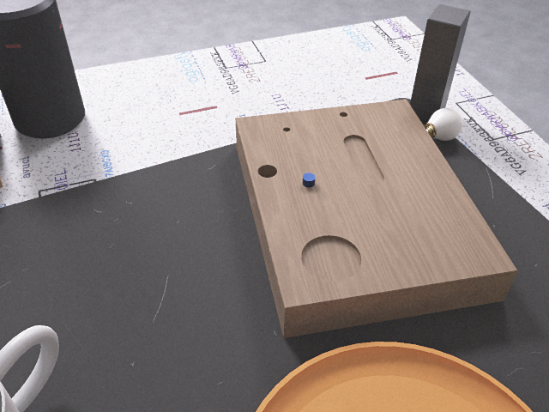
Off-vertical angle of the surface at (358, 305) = 0 degrees
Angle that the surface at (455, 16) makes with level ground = 0 degrees
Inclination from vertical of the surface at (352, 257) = 90 degrees
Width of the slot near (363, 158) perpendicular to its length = 1.9 cm
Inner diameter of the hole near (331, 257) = 4.0 cm
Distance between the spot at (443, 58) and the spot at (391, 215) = 17.5 cm
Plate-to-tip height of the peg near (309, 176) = 0.7 cm
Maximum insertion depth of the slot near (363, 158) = 0.3 cm
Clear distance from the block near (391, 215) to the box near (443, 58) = 2.1 cm
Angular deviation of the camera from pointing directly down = 46 degrees
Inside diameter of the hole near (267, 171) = 1.5 cm
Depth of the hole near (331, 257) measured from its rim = 0.3 cm
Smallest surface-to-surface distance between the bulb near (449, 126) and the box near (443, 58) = 0.4 cm
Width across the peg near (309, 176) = 1.0 cm
